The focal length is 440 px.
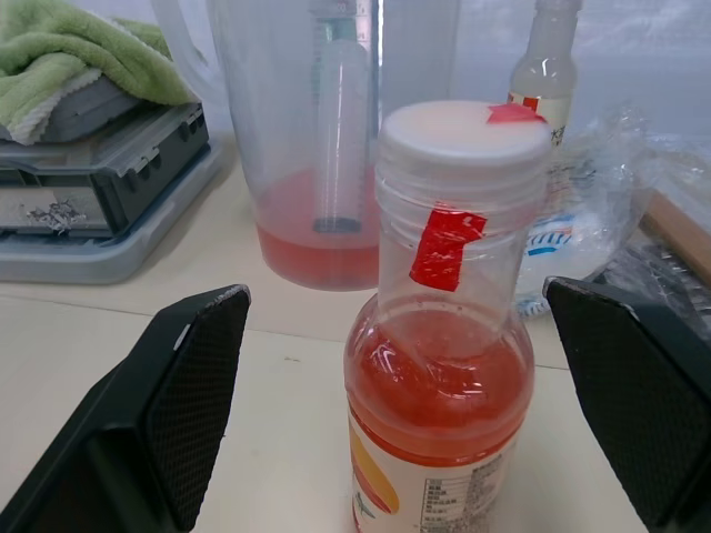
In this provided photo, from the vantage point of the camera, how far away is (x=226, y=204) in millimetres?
479

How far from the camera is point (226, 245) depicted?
1.351 ft

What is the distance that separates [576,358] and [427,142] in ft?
0.188

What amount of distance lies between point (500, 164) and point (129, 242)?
35.8cm

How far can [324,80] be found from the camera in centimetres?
26.4

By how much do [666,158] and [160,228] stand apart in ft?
1.568

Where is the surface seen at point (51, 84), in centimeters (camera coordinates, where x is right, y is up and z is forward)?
(-23.1, 13.4, 32.5)

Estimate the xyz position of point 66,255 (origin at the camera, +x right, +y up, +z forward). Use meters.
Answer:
(-0.234, 0.005, 0.347)

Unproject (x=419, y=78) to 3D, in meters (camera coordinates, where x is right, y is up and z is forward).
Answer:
(0.040, 0.116, 0.274)

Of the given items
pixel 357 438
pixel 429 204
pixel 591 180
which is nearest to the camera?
pixel 429 204

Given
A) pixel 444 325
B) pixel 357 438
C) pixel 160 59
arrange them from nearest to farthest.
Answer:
1. pixel 444 325
2. pixel 357 438
3. pixel 160 59

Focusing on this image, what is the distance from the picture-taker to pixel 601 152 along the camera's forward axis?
14.02 inches

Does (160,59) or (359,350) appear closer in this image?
(359,350)

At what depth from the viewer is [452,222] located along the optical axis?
8.3 centimetres

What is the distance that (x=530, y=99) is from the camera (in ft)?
1.339

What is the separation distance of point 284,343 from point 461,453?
0.680ft

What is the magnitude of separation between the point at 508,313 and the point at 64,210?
14.97 inches

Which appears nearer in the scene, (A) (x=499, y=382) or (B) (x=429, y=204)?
(B) (x=429, y=204)

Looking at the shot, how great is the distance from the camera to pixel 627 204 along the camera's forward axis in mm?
282

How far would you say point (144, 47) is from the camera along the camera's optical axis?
0.394 metres

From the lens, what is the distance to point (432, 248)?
0.089 meters

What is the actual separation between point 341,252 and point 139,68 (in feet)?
0.864
